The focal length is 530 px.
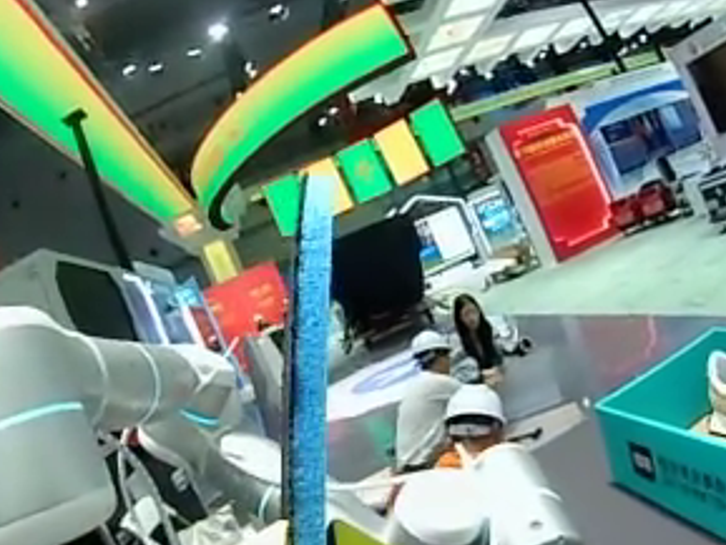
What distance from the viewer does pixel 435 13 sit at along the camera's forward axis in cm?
788.7

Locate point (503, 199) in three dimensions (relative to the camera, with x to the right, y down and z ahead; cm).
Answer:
(225.6, -119.3, 830.5)

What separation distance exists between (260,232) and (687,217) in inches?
258.47

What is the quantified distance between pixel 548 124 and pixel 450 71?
1.952 metres

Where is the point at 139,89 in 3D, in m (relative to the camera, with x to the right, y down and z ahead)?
(-3.282, -2.856, 7.218)

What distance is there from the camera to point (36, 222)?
6.615 m

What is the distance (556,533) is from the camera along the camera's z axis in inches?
18.51

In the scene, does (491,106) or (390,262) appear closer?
(390,262)

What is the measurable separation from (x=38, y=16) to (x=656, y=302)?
22.359 feet

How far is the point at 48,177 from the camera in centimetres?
678.9

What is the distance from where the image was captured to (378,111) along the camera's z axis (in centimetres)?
861.0

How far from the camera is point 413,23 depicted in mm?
8095

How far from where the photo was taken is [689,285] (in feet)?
13.128

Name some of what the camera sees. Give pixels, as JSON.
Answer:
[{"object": "insole", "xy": [307, 380]}]

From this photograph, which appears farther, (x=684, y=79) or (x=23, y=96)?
(x=684, y=79)

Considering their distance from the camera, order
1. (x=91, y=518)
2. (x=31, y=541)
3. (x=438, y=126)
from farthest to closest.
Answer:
(x=438, y=126)
(x=91, y=518)
(x=31, y=541)

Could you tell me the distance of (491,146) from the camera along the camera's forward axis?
323.89 inches

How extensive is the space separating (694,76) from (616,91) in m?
1.466
